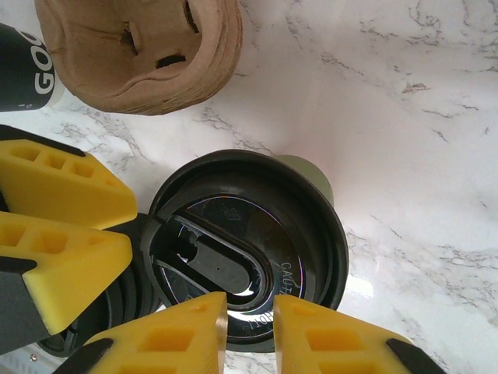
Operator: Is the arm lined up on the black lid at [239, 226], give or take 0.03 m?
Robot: Yes.
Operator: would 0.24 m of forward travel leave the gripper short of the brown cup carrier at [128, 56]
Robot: No.
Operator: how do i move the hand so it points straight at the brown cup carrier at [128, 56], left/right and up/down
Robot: Shift 0.083 m left and 0.068 m up.
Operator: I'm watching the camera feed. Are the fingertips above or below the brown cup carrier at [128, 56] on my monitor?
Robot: The fingertips appear below the brown cup carrier at [128, 56] in the image.
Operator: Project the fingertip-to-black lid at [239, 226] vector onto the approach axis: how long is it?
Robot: About 0.028 m along the axis.
